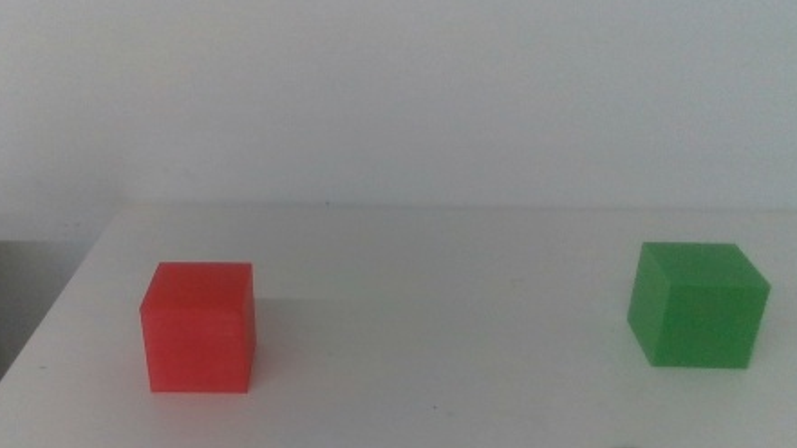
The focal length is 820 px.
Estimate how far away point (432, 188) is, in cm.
62.5
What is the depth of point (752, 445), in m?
0.385
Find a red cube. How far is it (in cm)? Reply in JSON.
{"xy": [199, 326], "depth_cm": 40.2}
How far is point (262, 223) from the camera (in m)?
0.617
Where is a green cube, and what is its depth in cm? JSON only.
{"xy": [698, 302], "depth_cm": 42.0}
